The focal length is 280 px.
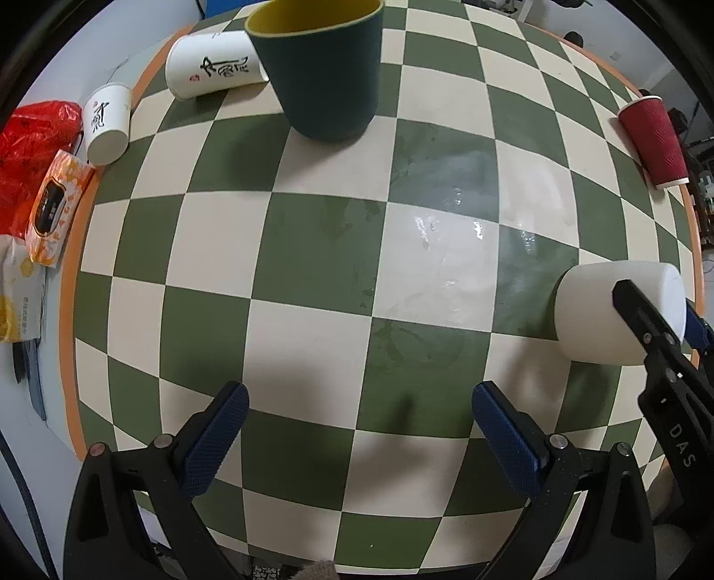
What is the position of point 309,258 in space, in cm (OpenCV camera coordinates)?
(-3.0, -2.7, 16.6)

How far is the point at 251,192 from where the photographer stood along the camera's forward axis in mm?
170

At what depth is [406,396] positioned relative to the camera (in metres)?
0.161

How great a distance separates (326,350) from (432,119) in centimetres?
18.4

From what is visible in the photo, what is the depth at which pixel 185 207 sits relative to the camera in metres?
0.171

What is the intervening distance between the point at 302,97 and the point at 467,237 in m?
0.132

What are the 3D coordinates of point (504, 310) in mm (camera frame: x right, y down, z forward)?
(96, 5, 161)

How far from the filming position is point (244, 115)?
173 millimetres

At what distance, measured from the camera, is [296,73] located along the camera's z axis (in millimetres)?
97

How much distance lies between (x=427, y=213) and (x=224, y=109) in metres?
0.198

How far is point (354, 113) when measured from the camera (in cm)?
13.8

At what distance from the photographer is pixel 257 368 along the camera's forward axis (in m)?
0.164

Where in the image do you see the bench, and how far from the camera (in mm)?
(313, 277), 166 mm

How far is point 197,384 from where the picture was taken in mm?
165

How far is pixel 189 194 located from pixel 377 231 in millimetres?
148
